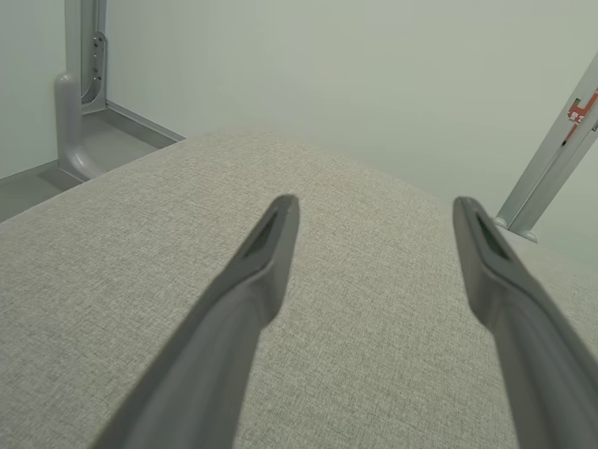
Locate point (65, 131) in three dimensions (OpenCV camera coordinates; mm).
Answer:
(-424, -172, 766)

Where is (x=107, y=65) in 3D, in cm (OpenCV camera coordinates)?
(-46.4, -39.2, 99.4)

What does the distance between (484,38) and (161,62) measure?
2.326ft

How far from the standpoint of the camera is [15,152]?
72.1cm

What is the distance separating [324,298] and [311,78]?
1.967 feet

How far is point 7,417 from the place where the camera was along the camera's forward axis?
0.663 feet

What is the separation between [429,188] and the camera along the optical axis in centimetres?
75.9

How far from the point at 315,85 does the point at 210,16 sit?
266 mm

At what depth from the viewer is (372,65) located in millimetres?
699

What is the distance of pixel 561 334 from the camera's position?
0.202ft

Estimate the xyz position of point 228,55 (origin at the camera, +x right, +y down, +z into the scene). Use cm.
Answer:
(-14.9, -36.1, 82.9)

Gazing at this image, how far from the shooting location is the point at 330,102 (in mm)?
773

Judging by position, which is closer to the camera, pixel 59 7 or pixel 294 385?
pixel 294 385

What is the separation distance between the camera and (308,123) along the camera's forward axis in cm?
81.8

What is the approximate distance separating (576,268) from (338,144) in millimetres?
520

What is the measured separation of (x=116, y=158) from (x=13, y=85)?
364mm

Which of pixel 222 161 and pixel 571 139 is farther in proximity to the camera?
pixel 571 139

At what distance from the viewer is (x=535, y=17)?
54.2 cm

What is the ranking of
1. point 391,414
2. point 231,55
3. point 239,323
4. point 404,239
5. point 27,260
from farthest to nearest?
point 231,55
point 404,239
point 27,260
point 391,414
point 239,323

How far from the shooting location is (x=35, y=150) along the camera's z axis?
751mm

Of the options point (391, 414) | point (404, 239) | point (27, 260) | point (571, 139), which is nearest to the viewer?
point (391, 414)

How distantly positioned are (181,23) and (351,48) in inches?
15.48

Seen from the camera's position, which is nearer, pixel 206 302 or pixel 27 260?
pixel 206 302
